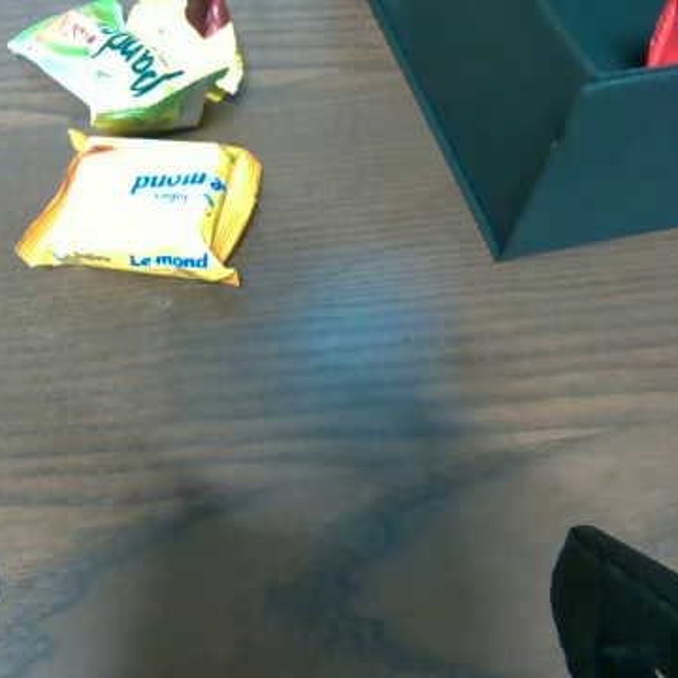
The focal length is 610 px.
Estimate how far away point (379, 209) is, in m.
0.245
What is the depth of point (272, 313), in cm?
22.1
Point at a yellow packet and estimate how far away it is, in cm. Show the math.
Location: (147, 209)
Opposite edges: (54, 197), (247, 216)
Size in pixels = sqrt((247 - 54)^2 + (216 - 197)^2) = 194 px
Actual size: about 7.1 cm
Depth = focal length * actual size / size in pixels = 610 * 7.1 / 194 = 22.3 cm
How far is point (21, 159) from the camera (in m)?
0.266
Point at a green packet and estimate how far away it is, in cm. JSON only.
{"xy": [140, 78], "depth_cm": 23.7}
